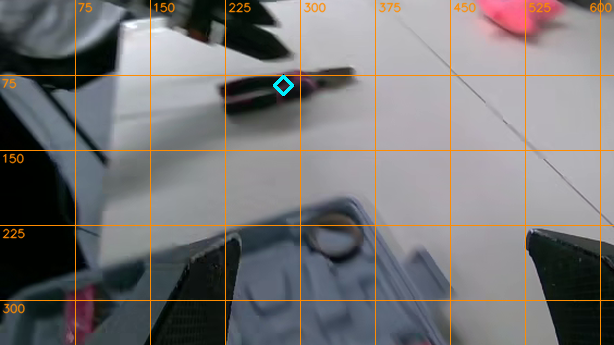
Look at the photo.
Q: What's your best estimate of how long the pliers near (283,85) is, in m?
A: 0.153 m
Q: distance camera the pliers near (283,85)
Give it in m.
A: 0.465 m
